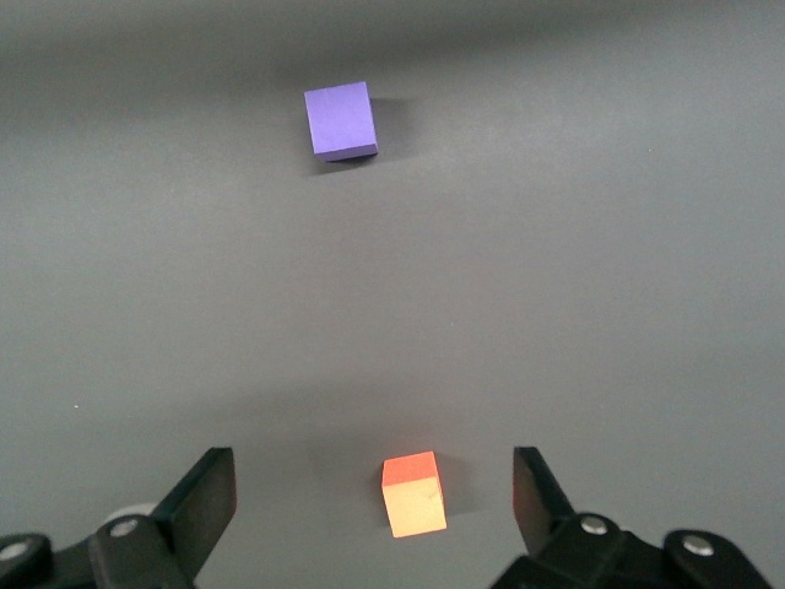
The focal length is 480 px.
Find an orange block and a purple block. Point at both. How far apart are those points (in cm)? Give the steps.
Orange block: at (415, 493), depth ≈ 51.8 cm
Purple block: at (342, 119), depth ≈ 46.4 cm
Offset across the image ≈ 39.6 cm
Depth offset = 51.8 - 46.4 = 5.4 cm
Straight-line distance = √(offset across the image² + depth offset²) = √(39.6² + 5.4²) = 40.0 cm
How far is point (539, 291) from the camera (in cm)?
54.2
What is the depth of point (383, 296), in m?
0.547
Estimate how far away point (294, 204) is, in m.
0.534
